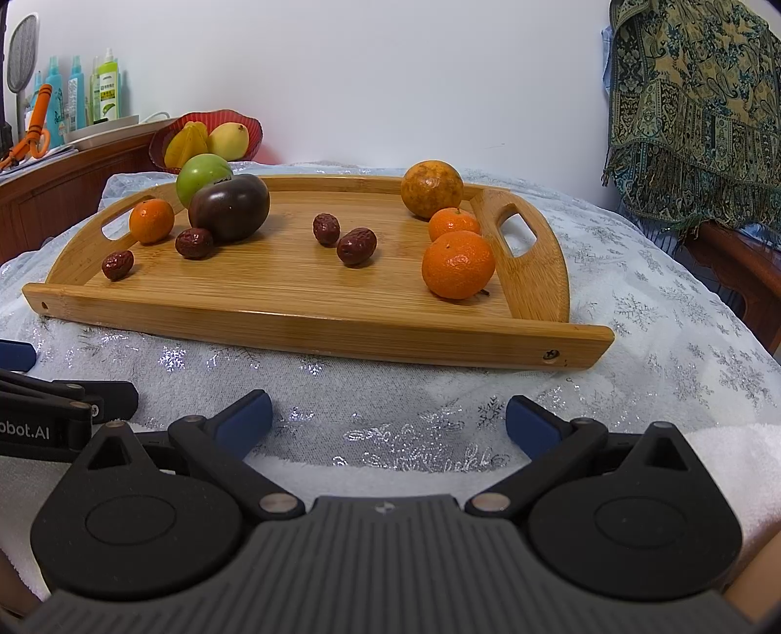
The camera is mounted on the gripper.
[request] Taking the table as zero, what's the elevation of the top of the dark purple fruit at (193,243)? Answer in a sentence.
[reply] Measured up from the table, the highest point of the dark purple fruit at (193,243) is at 3.1 cm.
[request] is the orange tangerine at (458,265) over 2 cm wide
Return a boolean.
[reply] True
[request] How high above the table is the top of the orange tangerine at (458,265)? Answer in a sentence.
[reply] The top of the orange tangerine at (458,265) is 4.5 cm above the table.
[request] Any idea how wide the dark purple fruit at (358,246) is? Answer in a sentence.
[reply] The width of the dark purple fruit at (358,246) is 2.7 cm.
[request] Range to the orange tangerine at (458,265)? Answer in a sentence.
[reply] From the viewpoint of this photo, the orange tangerine at (458,265) is 18.6 cm away.
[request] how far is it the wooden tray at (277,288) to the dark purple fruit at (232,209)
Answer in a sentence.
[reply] The segment joining the wooden tray at (277,288) and the dark purple fruit at (232,209) has a length of 8.0 cm.
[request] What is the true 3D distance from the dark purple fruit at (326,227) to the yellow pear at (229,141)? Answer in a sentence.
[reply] The segment joining the dark purple fruit at (326,227) and the yellow pear at (229,141) has a length of 41.3 cm.
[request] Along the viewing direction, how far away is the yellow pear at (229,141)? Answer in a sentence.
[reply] Relative to the camera, the yellow pear at (229,141) sits at a depth of 51.4 cm.
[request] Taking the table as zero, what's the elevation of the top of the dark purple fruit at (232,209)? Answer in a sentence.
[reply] Measured up from the table, the highest point of the dark purple fruit at (232,209) is at 5.6 cm.
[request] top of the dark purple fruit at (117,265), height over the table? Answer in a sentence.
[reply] Measured up from the table, the highest point of the dark purple fruit at (117,265) is at 2.8 cm.
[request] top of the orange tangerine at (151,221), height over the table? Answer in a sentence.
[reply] Measured up from the table, the highest point of the orange tangerine at (151,221) is at 4.5 cm.
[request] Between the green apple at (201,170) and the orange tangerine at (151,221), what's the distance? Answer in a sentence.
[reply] The Euclidean distance from the green apple at (201,170) to the orange tangerine at (151,221) measures 7.0 cm.
